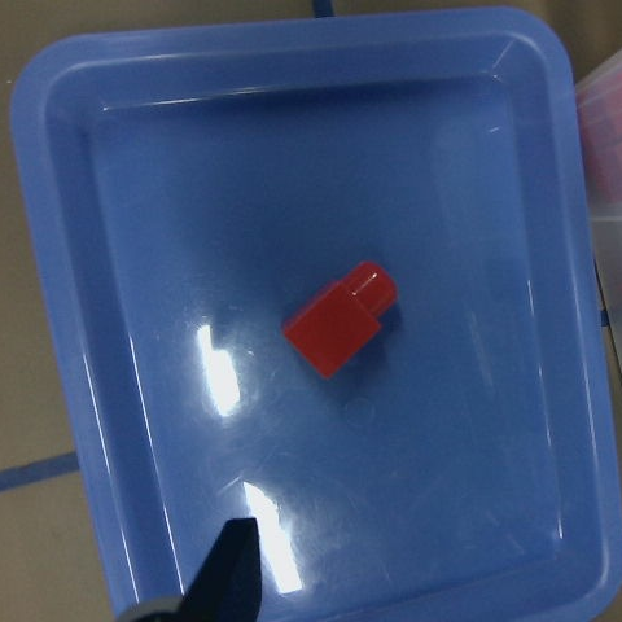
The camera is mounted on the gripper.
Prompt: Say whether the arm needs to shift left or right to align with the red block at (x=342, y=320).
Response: Left.

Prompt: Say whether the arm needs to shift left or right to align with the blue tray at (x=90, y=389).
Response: Left.

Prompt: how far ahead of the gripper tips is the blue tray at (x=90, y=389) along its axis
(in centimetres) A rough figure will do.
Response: 10 centimetres.

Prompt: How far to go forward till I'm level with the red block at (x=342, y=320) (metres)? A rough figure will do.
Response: 0.13 metres.

